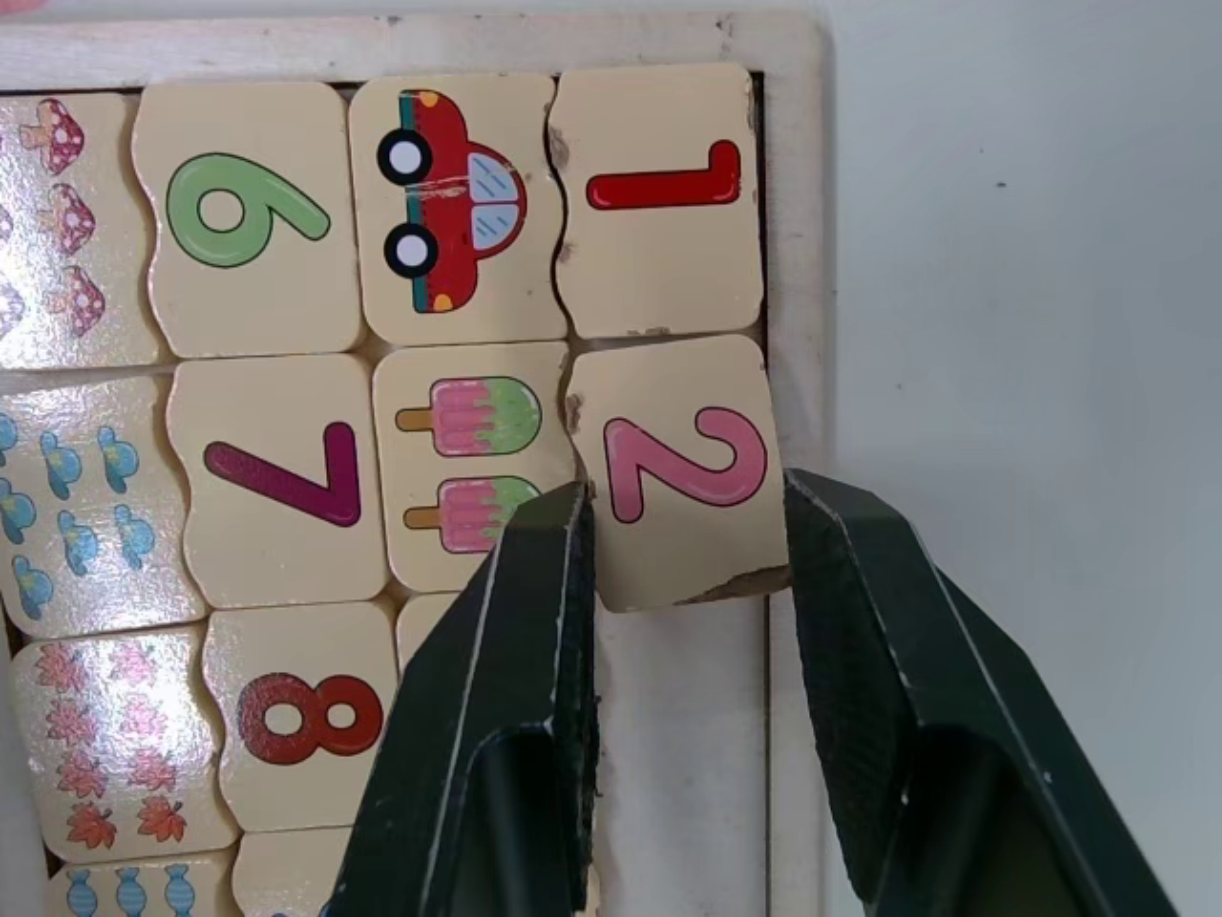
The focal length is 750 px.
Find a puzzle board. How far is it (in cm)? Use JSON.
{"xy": [774, 46], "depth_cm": 9.9}
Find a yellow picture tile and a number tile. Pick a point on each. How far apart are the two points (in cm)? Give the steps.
Yellow picture tile: at (461, 211), depth ≈ 9.9 cm
Number tile: at (676, 444), depth ≈ 9.7 cm
Gap in the image plane ≈ 4.2 cm
Depth gap = 9.9 − 9.7 = 0.2 cm
Distance = √(gap in the image plane² + depth gap²) = √(4.2² + 0.2²) = 4.2 cm
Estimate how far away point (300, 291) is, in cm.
9.9
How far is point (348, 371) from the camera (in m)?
0.101
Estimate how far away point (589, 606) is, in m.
0.087
